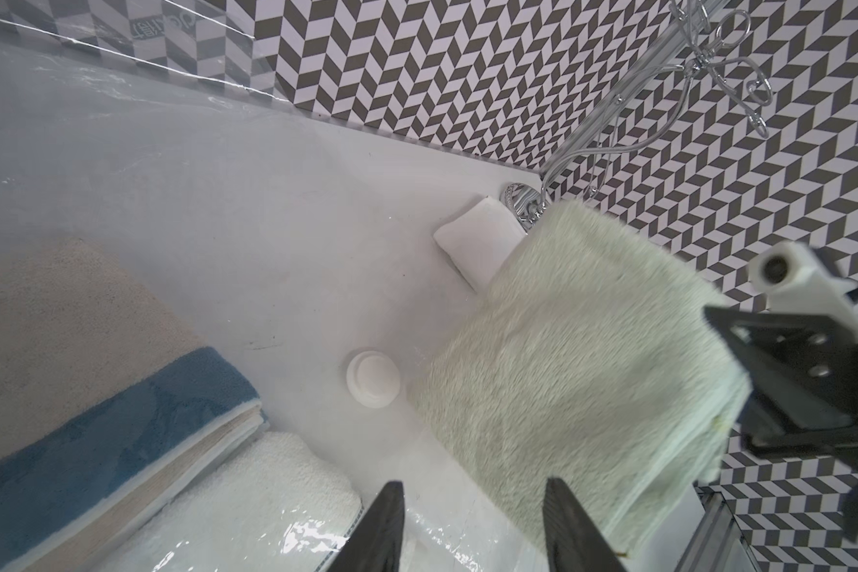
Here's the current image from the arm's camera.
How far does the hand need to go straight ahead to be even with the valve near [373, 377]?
About 201 millimeters along the axis.
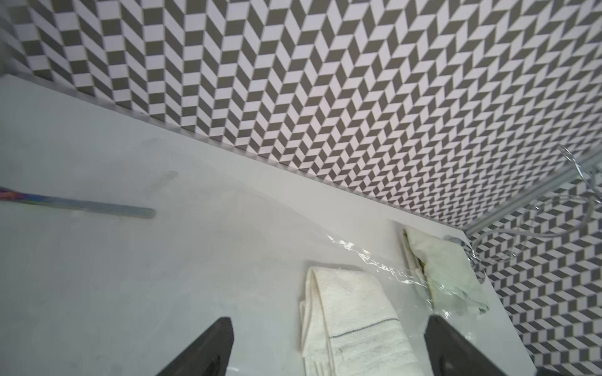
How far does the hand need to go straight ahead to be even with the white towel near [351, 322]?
About 161 millimeters along the axis.
